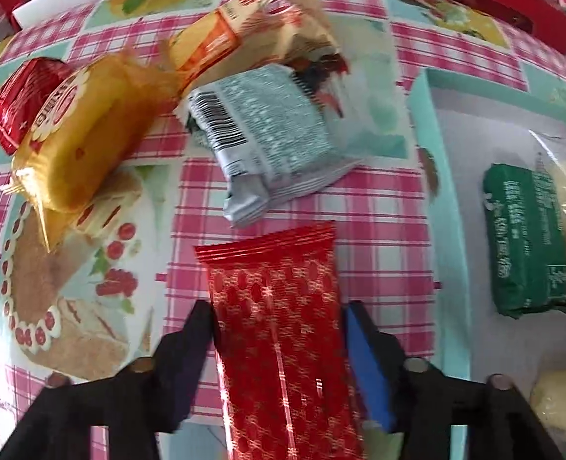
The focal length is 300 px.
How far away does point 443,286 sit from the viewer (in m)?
0.120

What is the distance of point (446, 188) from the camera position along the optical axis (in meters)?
0.125

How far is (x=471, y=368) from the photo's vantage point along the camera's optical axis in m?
0.102

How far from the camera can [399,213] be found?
0.132 m

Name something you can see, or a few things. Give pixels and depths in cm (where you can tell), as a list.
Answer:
- small red pack (23,101)
- grey-green pack (268,138)
- yellow cake (80,138)
- red foil pack (285,365): 10.4 cm
- orange pack (248,27)

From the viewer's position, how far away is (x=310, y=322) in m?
0.109

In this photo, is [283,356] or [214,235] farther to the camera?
[214,235]

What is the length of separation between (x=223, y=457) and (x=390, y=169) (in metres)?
0.152

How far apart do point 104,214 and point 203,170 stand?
5.4 cm

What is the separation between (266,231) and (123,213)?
69 millimetres

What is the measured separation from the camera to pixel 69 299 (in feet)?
0.378

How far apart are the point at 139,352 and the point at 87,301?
0.116ft

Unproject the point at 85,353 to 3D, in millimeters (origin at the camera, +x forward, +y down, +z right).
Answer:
(108, 56, -90)

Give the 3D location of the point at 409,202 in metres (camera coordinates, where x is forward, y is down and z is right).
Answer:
(0.133, -0.013, 0.060)

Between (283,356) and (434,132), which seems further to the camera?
(434,132)

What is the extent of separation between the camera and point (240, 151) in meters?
0.114

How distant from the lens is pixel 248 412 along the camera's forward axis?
98mm
